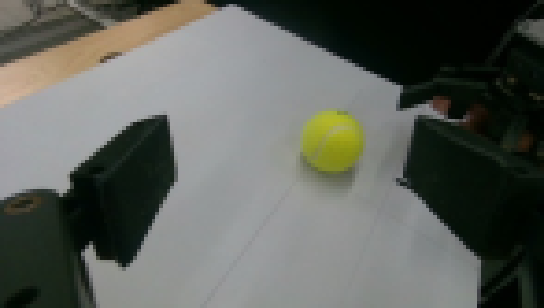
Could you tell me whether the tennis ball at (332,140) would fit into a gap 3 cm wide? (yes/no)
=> no
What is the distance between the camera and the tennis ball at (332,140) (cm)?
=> 27.4 cm
